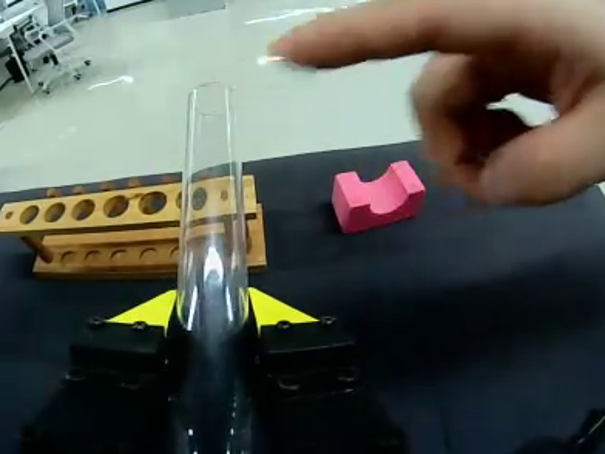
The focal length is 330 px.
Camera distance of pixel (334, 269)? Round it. 11 inches
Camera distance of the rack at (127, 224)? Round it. 8 inches
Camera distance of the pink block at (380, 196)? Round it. 12 inches
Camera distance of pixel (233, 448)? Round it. 3 inches
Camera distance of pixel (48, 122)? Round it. 69 inches
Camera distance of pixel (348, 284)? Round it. 11 inches
